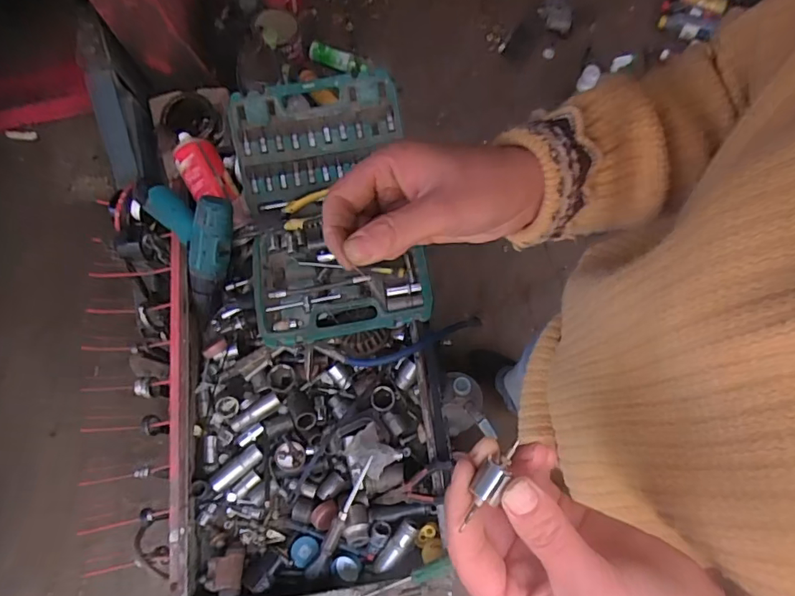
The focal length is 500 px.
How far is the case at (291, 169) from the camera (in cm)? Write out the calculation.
Edge pixels: (305, 83), (349, 335)
Actual span ≈ 36.6 cm
Span in pixels = √((349 − 305)² + (335 − 83)²) = 256 px
Depth = focal length × actual span / span in pixels = 500 × 36.6 / 256 = 71.5 cm
